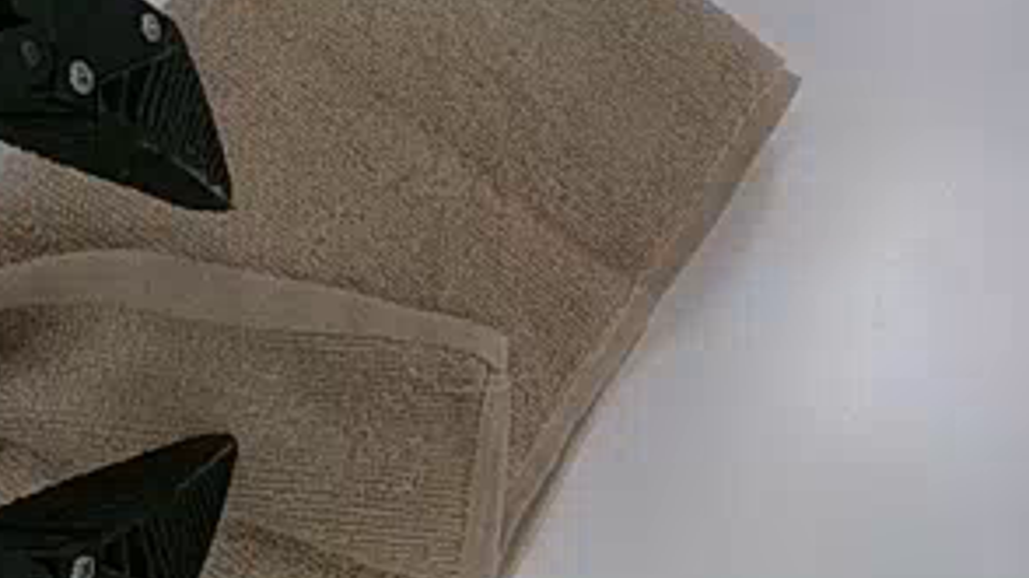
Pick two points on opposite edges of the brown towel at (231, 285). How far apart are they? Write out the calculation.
Physical span ≈ 18.2 cm
Endpoints: (16, 163), (555, 469)
Span in the image = √((555 - 16)² + (469 - 163)²) = 620 px
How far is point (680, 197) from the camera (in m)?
0.265
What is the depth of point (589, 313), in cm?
25.0
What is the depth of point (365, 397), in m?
0.226
